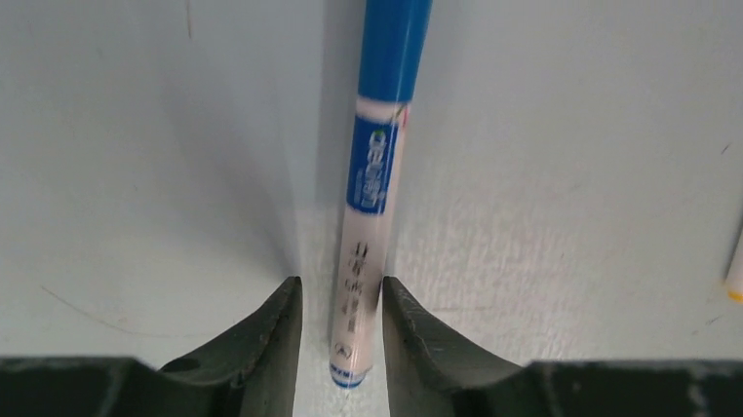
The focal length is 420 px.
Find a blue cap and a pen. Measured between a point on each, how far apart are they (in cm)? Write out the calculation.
Blue cap: at (396, 19), depth: about 9.9 cm
Pen: at (381, 114), depth: about 11.0 cm
Difference in the image plane: about 2.0 cm
Depth difference = 11.0 - 9.9 = 1.1 cm
Distance = sqrt(difference in the image plane^2 + depth difference^2) = sqrt(2.0^2 + 1.1^2) = 2.3 cm
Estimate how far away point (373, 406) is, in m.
0.197
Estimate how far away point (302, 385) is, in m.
0.186
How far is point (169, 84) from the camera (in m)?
0.114
